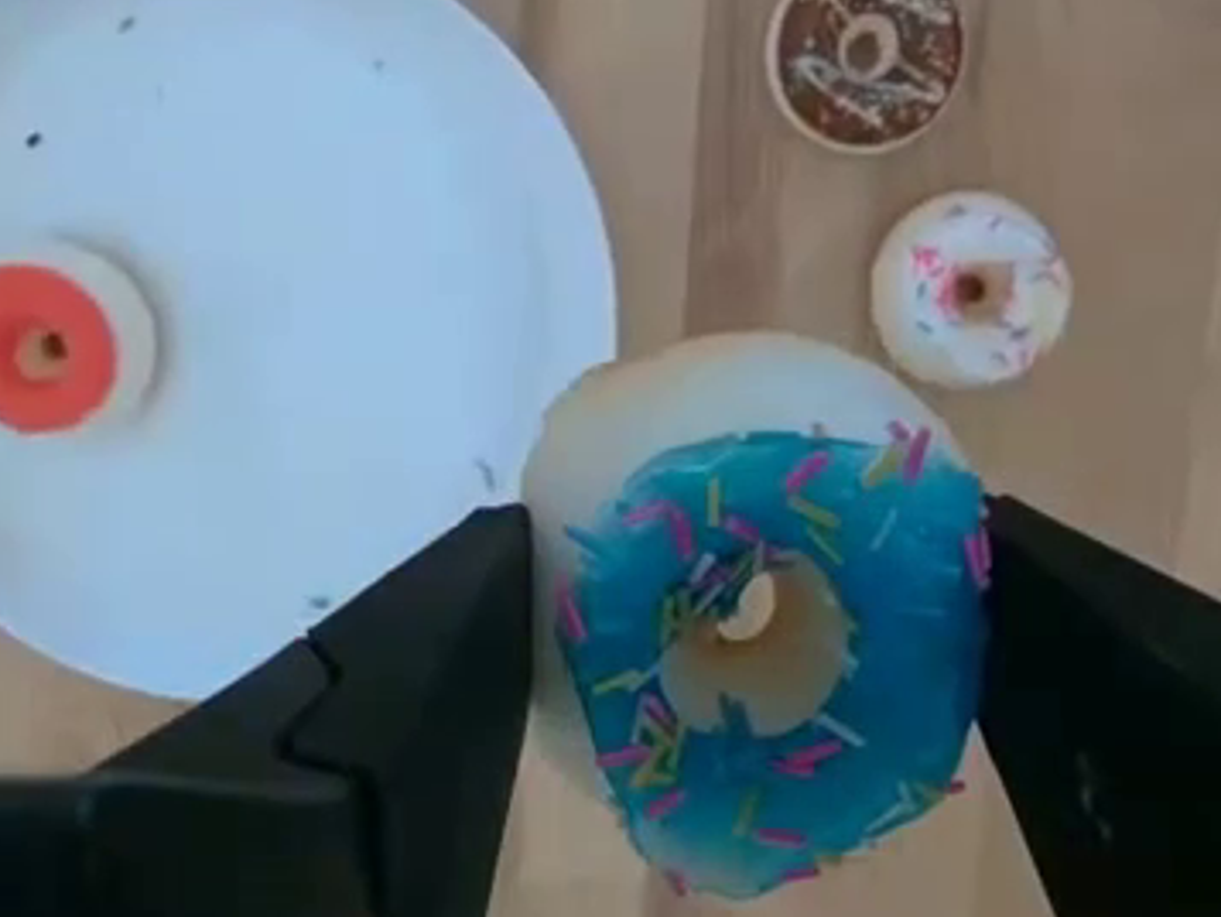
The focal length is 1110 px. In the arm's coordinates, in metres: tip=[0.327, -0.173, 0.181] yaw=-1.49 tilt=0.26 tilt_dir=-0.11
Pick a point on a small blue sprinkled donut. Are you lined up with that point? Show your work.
Small blue sprinkled donut: at (767, 631)
Going straight down, the gripper lands at: (733, 525)
Gap right in the picture ~ 0.001 m
Gap up in the picture ~ -0.008 m
Picture right, in the arm's axes = (cos(yaw), sin(yaw)) = (cos(-1.49), sin(-1.49)) = (0.081, -0.997)
Picture up, in the arm's axes = (-sin(yaw), cos(yaw)) = (0.997, 0.081)
Move = gap right * picture right + gap up * picture up = 0.001 * (0.081, -0.997) + (-0.008) * (0.997, 0.081) = (-0.008, -0.002) m
Goal = tip + move = (0.327, -0.173) + (-0.008, -0.002) = (0.319, -0.175) m
Distance to move = sqrt((-0.008)**2 + (-0.002)**2) = 0.008 m
Lined up (within 0.02 m)? 0.008 < 0.02, so yes
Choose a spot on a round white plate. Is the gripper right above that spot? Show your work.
Round white plate: at (319, 258)
Going straight down, the gripper lands at: (733, 525)
Gap right in the picture ~ -0.083 m
Gap up in the picture ~ 0.022 m
Picture right, in the arm's axes = (cos(yaw), sin(yaw)) = (cos(-1.49), sin(-1.49)) = (0.081, -0.997)
Picture up, in the arm's axes = (-sin(yaw), cos(yaw)) = (0.997, 0.081)
Move = gap right * picture right + gap up * picture up = -0.083 * (0.081, -0.997) + 0.022 * (0.997, 0.081) = (0.015, 0.085) m
Goal = tip + move = (0.327, -0.173) + (0.015, 0.085) = (0.342, -0.088) m
Distance to move = sqrt(0.015**2 + 0.085**2) = 0.086 m
Lined up (within 0.02 m)? 0.086 >= 0.02, so no
